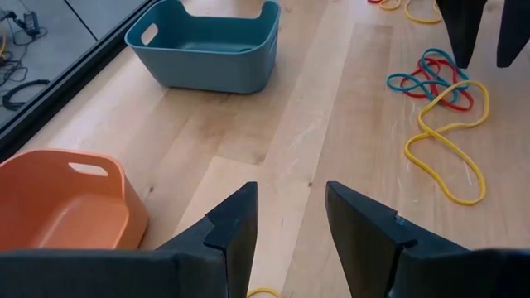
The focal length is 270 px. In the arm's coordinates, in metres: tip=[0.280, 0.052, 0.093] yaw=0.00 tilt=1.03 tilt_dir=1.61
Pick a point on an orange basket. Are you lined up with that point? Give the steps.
Orange basket: at (70, 208)
Spot straight below the gripper: (292, 268)
Gap right in the picture ≈ -0.185 m
Gap up in the picture ≈ 0.052 m
Picture right, in the arm's axes = (cos(yaw), sin(yaw)) = (cos(0.00), sin(0.00)) = (1.000, 0.000)
Picture up, in the arm's axes = (-sin(yaw), cos(yaw)) = (0.000, 1.000)
Move = gap right × picture right + gap up × picture up = -0.185 × (1.000, 0.000) + 0.052 × (0.000, 1.000) = (-0.185, 0.052) m
Target = tip + move = (0.280, 0.052) + (-0.185, 0.052) = (0.095, 0.104) m
Distance to move = √((-0.185)² + 0.052²) = 0.192 m
Lined up (within 0.02 m)? 0.192 ≥ 0.02, so no
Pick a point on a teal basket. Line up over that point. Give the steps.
Teal basket: at (207, 53)
Spot straight below the gripper: (292, 268)
Gap right in the picture ≈ -0.066 m
Gap up in the picture ≈ 0.171 m
Picture right, in the arm's axes = (cos(yaw), sin(yaw)) = (cos(0.00), sin(0.00)) = (1.000, 0.000)
Picture up, in the arm's axes = (-sin(yaw), cos(yaw)) = (0.000, 1.000)
Move = gap right × picture right + gap up × picture up = -0.066 × (1.000, 0.000) + 0.171 × (0.000, 1.000) = (-0.066, 0.171) m
Target = tip + move = (0.280, 0.052) + (-0.066, 0.171) = (0.214, 0.223) m
Distance to move = √((-0.066)² + 0.171²) = 0.183 m
Already lined up (within 0.02 m)? 0.183 ≥ 0.02, so no
